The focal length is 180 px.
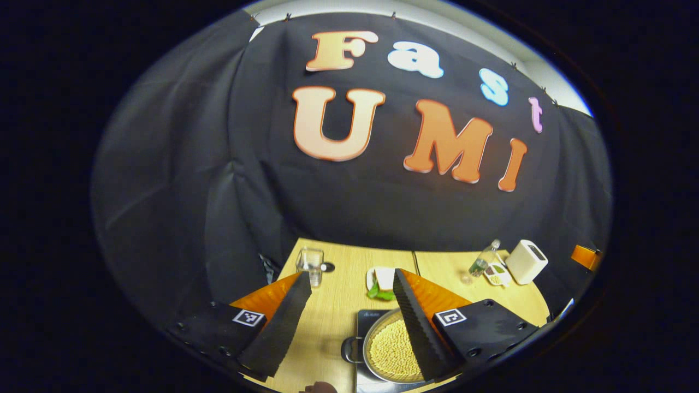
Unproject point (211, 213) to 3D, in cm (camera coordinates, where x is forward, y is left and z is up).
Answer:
(59.1, 60.1, -7.6)

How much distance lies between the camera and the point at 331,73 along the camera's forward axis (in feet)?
1.657

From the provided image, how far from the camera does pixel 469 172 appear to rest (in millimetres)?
541

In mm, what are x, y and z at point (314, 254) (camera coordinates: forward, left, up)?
(491, 102, -189)

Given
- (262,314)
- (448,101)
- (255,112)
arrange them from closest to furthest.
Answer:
1. (262,314)
2. (448,101)
3. (255,112)

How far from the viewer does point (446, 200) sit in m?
0.590

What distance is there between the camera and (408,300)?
8.5cm

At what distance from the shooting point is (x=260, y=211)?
2.610 feet

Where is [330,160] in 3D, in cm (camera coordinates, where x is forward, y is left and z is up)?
(60.6, 6.3, 15.2)

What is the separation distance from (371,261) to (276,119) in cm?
73.5

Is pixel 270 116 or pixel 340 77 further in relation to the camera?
pixel 270 116

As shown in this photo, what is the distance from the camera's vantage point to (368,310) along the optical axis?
0.350 m

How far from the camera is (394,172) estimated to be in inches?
22.86

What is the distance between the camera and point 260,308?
0.072m

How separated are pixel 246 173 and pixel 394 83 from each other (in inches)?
29.86

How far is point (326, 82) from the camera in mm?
522

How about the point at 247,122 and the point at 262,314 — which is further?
the point at 247,122

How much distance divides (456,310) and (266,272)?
120.3cm

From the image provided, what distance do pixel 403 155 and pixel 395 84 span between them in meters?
0.304

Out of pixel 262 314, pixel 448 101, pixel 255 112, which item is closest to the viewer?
pixel 262 314

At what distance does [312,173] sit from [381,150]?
270mm

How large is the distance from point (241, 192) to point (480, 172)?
3.497 ft
